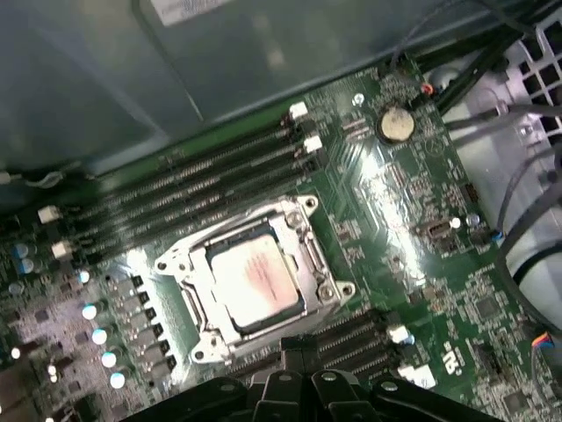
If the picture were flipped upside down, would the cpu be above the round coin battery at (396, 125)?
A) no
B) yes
B

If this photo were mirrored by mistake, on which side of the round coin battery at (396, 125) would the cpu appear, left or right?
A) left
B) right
B

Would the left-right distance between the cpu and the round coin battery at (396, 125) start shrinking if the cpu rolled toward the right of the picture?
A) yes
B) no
A

